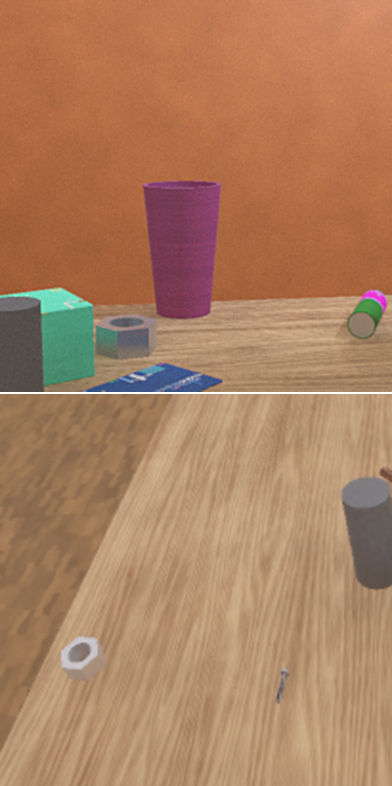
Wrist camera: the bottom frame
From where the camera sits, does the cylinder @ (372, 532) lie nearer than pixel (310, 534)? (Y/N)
Y

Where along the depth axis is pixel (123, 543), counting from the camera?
Pixel (123, 543) sits about 0.548 metres away.

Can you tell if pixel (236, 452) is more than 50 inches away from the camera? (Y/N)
N

